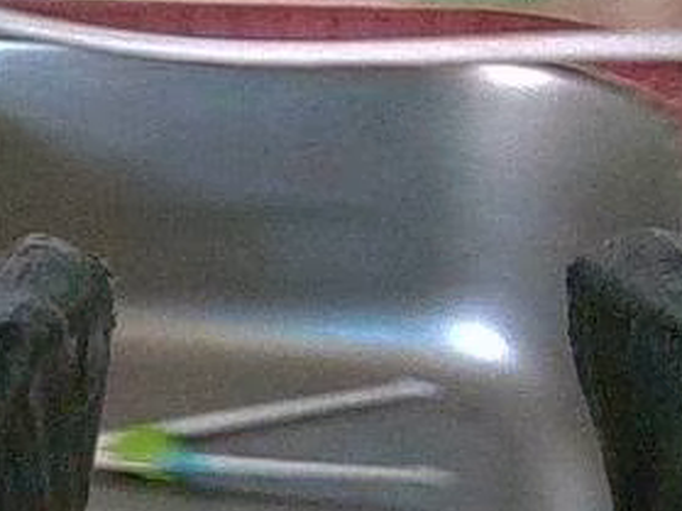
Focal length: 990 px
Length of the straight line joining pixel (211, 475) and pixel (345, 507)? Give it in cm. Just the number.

5.5

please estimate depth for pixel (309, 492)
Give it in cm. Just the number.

38.2

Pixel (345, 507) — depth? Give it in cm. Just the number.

37.5

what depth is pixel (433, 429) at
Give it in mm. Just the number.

401

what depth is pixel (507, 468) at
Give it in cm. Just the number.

38.0

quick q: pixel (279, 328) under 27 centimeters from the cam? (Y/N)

N

